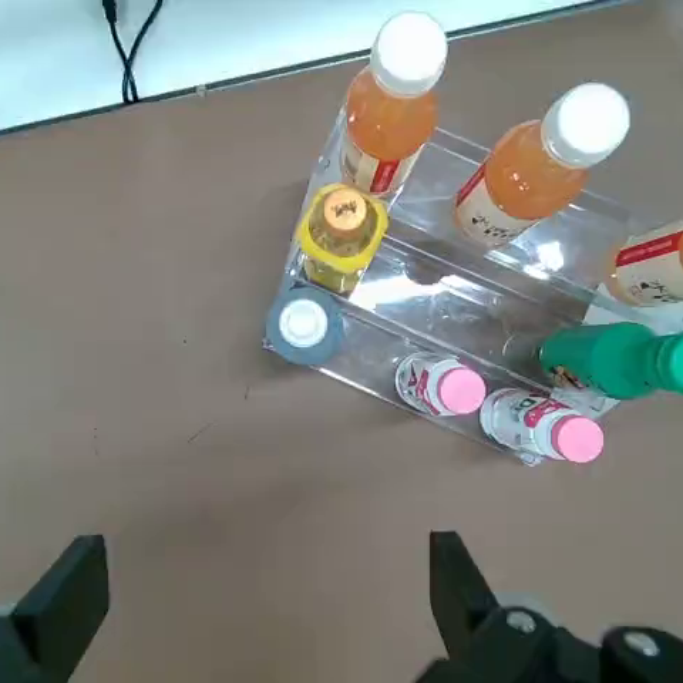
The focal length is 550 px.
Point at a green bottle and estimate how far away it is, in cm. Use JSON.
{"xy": [619, 359], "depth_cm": 43.7}
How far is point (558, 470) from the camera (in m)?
0.662
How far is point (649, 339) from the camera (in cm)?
41.5
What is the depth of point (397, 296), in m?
0.589
